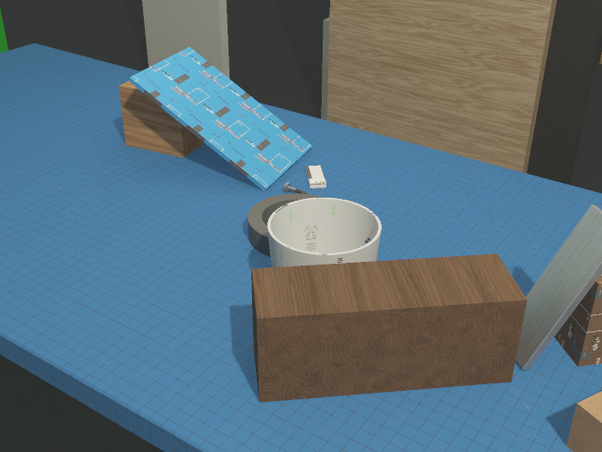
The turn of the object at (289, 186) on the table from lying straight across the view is 36°.
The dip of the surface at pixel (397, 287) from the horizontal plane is 0°.
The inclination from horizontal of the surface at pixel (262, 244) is 90°.
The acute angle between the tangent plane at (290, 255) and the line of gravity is 4°.
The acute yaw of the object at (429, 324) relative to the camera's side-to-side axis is 7°.
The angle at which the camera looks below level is 30°.
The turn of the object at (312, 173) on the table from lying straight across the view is 83°.
